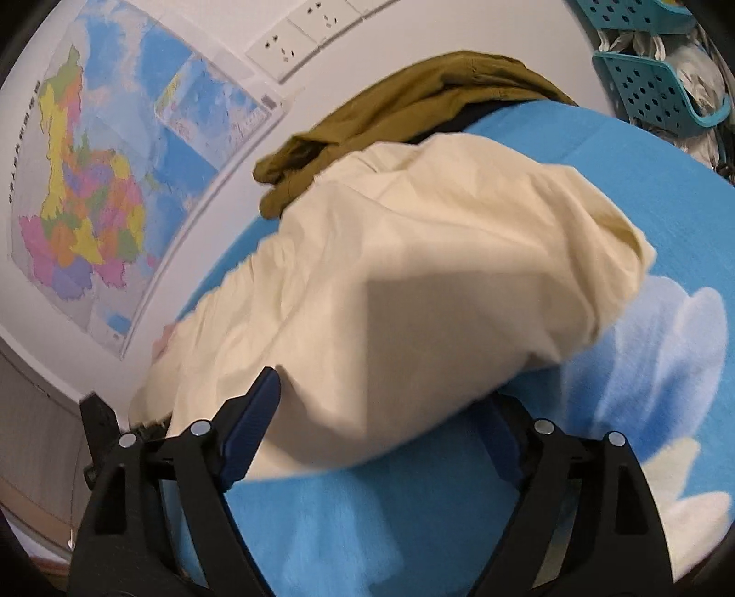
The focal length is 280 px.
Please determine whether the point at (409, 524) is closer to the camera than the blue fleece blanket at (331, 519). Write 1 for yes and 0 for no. 1
